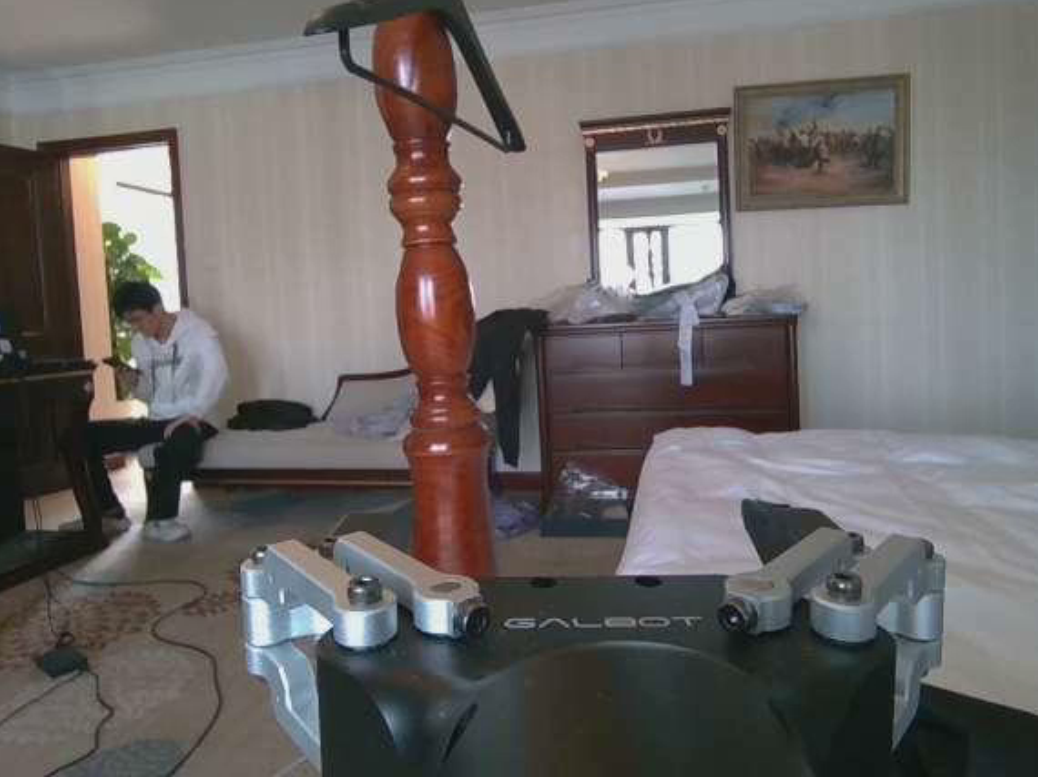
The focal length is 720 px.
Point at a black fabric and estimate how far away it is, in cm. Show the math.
Pixel: (266, 413)
Edges: (235, 414), (312, 414)
Apparent size = 312 - 235 = 77 px
Real size: about 41.3 cm
Depth = focal length * real size / apparent size = 720 * 41.3 / 77 = 386.2 cm
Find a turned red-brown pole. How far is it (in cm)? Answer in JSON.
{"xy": [448, 441], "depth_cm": 72.3}
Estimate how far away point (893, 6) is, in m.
3.413
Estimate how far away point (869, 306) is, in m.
3.521
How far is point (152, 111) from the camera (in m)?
4.180
